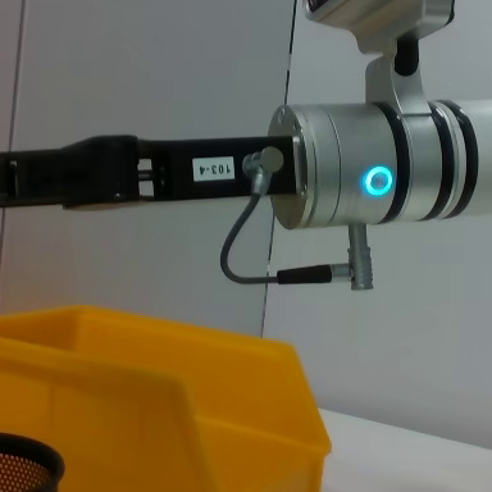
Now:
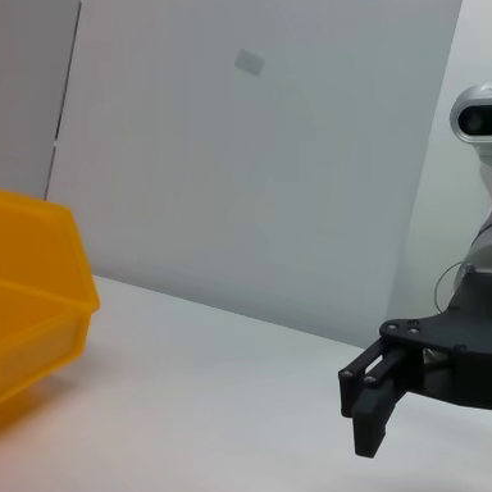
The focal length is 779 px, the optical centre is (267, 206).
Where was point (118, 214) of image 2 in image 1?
[335, 344]
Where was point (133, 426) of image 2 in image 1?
out of view
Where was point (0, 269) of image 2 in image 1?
[231, 413]
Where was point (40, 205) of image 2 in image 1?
[264, 345]
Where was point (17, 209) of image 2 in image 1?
[242, 350]
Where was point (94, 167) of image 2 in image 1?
[306, 298]
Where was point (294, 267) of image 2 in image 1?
out of view
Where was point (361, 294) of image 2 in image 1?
out of view
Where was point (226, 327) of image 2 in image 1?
[465, 463]
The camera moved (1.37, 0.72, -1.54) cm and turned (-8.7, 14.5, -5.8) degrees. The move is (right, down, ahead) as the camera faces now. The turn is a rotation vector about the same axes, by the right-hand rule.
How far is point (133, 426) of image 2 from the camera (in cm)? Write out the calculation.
In image 1: out of view, so can't triangulate
Depth ≈ 50.0 cm
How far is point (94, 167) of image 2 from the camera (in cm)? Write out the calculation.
In image 1: (306, 298)
Lens distortion: small
Corrected for the turn = (306, 298) rotated by (8.7, -14.5, 5.8) degrees = (103, 173)
Parallax in x = 103 - 94 = 9 px, too small to triangulate
Depth ≈ 87.1 cm
